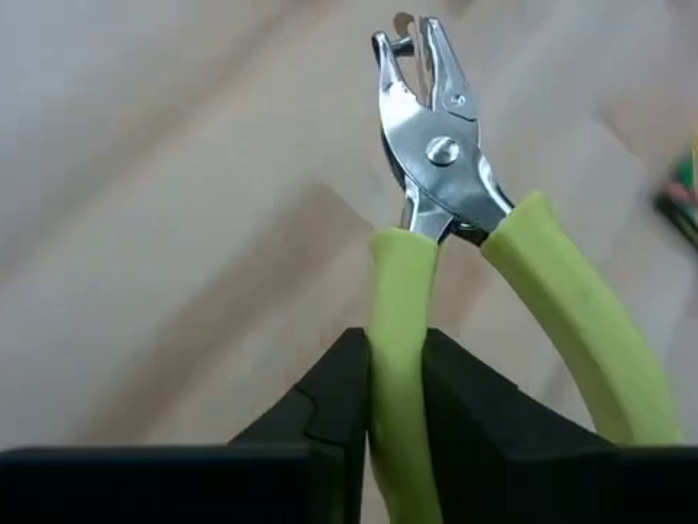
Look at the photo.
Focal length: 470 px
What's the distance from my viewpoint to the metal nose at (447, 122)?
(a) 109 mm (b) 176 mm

(a)

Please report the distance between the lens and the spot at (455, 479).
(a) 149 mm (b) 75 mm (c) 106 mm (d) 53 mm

(b)

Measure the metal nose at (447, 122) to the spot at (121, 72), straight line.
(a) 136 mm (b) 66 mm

(a)

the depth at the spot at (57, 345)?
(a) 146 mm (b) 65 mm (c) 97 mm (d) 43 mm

(a)

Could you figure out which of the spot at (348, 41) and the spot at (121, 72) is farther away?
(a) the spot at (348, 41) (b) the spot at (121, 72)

(a)

